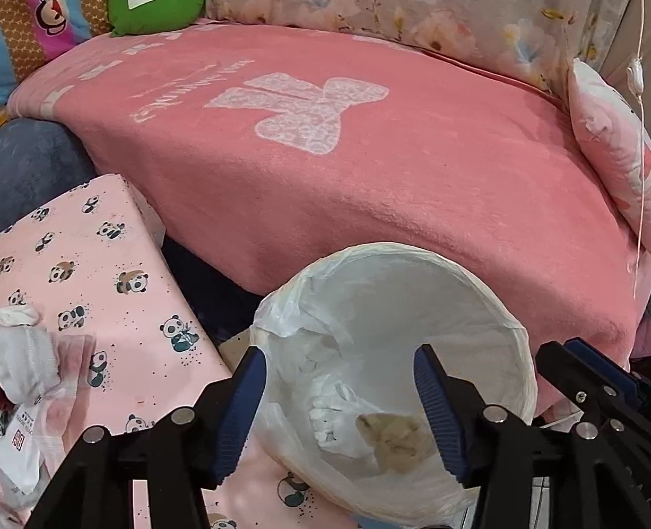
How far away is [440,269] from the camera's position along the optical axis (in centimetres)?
31.0

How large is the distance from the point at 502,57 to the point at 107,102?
890mm

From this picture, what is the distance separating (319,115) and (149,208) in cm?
30.9

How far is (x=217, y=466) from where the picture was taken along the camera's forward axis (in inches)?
2.69

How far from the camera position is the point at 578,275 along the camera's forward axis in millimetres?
295

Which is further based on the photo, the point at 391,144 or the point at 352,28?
the point at 352,28

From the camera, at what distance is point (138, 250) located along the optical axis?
295 millimetres

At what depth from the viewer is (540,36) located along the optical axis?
53.1cm

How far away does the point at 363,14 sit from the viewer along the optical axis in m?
0.70

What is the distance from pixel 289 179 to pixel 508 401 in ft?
1.03

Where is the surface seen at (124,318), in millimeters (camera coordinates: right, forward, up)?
(-178, 246, -47)

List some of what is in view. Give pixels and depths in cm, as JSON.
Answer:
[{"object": "panda cloth", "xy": [85, 260], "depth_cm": 27.7}, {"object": "lined bin", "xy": [504, 329], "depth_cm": 27.5}]

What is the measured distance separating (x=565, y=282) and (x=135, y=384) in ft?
1.41

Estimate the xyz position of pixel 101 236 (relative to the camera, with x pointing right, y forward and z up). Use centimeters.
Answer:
(-24.9, 30.0, 3.2)

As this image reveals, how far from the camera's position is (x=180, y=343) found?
24.2 centimetres

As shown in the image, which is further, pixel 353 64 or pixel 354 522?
pixel 353 64

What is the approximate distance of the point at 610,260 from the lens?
1.043 ft

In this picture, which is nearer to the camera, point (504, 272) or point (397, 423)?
point (504, 272)
